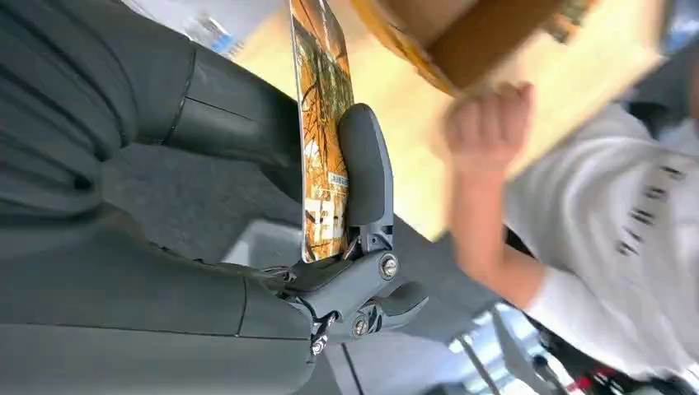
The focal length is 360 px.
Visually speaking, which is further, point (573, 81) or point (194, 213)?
point (194, 213)

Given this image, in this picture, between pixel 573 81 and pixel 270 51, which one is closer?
pixel 270 51

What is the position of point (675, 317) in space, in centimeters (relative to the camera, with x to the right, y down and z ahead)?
(48.9, 17.7, 53.2)

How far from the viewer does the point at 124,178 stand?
43.50 inches

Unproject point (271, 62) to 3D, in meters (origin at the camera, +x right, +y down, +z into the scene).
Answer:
(-0.068, -0.119, 0.306)

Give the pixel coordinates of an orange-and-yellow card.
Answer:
(324, 132)

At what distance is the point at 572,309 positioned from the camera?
24.34 inches

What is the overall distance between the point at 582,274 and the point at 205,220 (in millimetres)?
1191

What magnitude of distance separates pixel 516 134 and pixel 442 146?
9.2 centimetres

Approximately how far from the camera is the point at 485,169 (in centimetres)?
44.7

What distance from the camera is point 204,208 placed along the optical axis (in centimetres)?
129.8

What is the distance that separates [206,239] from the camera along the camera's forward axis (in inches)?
55.21

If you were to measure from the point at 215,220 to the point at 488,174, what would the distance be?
1.14 m

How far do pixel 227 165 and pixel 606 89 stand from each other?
106.4 centimetres

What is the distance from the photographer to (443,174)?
19.70 inches

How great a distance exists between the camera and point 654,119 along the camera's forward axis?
0.85 metres

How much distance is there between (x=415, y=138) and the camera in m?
0.43
